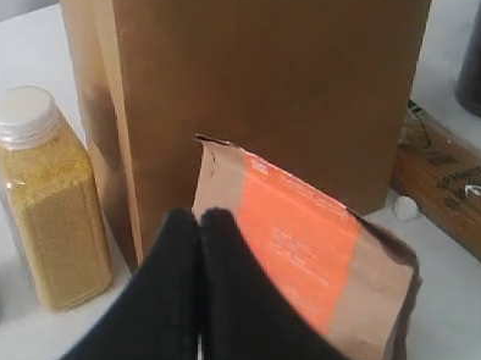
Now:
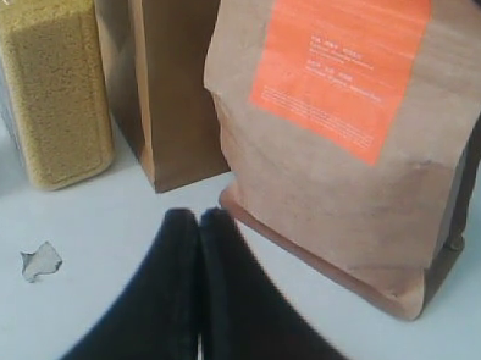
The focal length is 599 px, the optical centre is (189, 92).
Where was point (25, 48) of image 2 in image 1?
[36, 215]
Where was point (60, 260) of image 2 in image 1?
out of view
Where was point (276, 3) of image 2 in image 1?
[243, 193]
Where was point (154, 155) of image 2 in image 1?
hidden
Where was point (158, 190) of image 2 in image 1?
hidden
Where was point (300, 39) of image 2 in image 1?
[264, 224]
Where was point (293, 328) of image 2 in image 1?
on the gripper
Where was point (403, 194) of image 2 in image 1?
[348, 352]
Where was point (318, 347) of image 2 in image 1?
on the gripper
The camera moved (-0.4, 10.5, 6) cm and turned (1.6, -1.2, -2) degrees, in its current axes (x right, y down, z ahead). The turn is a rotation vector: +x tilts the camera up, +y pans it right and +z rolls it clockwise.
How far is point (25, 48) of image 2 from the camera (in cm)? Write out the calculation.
Same point in image 1: (36, 215)
Lens distortion: small
Without the rotation = (36, 215) rotated by (-1.6, 1.2, 2) degrees = (44, 227)
Disparity in y = 227 - 48 = 179 px
Pixels from centre = 227 - 92 = 135 px
Depth = (focal length · move down - pixels from centre · move ahead) / disparity = (599 · 10.5 - 135 · 6) / 179 = (6289.5 - 810) / 179 = 5479.5 / 179 = 30.6 cm
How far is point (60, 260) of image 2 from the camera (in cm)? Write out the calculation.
Same point in image 1: out of view, so can't triangulate
Depth ≈ 32.6 cm
